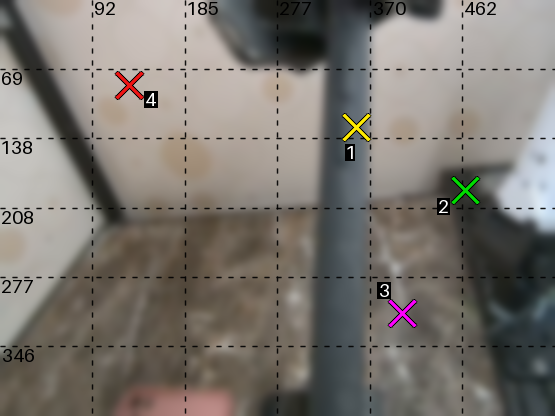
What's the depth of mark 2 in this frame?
about 69.9 cm
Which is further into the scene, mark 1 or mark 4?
mark 4
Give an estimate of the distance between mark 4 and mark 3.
about 62.0 cm
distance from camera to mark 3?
about 54.5 cm
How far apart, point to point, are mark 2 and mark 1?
about 70.1 cm
